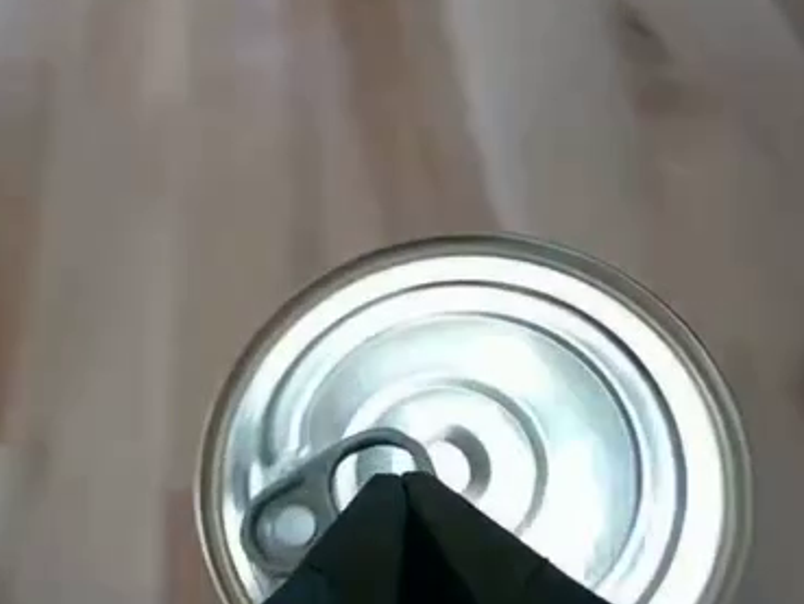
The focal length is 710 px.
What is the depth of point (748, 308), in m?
0.16
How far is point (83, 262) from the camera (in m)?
0.20
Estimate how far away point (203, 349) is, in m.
0.18
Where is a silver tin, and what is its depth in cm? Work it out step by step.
Position in the image: (482, 343)
Edge pixels: (210, 420), (743, 442)
Span in the image = sqrt((743 - 210)^2 + (442 - 420)^2) = 533 px
Physical span: about 11.7 cm
Distance = focal length * physical span / span in the image = 710 * 11.7 / 533 = 15.6 cm
